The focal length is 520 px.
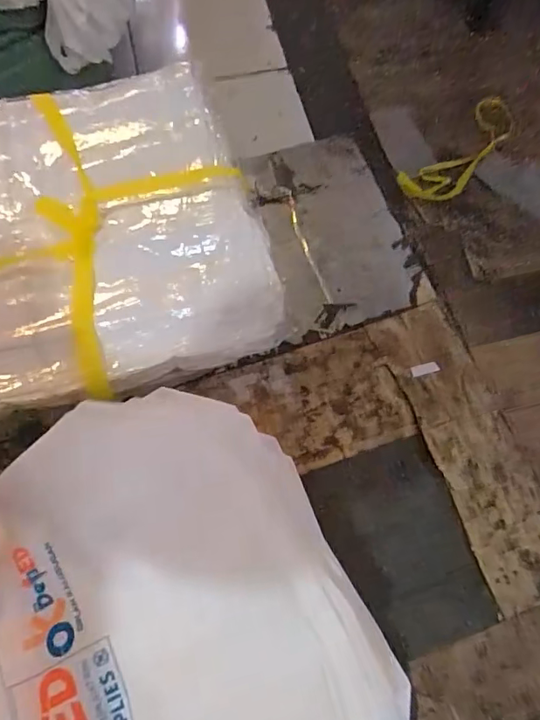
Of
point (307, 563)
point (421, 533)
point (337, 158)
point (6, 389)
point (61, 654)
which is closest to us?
point (307, 563)

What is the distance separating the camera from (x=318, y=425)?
24.77 inches

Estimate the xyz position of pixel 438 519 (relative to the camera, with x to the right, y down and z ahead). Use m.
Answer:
(0.189, 0.180, 0.583)

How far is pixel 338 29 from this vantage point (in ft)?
4.792

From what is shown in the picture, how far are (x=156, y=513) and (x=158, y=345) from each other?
225 mm

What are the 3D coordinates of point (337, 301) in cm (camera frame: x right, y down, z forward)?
(8.9, -7.7, 68.0)

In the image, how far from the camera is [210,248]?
58.9 centimetres

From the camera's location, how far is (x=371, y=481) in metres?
0.603

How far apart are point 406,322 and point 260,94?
108.6 cm

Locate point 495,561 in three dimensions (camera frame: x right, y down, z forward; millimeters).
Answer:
(243, 217, 558)

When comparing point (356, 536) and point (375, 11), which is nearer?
point (356, 536)

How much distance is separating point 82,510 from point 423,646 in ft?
1.232

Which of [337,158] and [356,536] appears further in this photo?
[337,158]

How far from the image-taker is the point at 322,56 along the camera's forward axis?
149.0 cm

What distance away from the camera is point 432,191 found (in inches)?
52.69

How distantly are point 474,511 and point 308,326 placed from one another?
292 mm

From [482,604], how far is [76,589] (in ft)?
1.339

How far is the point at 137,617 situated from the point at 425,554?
32.6 cm

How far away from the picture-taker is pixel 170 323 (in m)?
0.571

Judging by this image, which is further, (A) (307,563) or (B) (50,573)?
(B) (50,573)

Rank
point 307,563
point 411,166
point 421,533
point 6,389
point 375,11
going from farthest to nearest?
point 411,166, point 375,11, point 421,533, point 6,389, point 307,563

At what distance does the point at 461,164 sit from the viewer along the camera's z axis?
4.462 ft

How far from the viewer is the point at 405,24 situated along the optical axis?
142.4cm
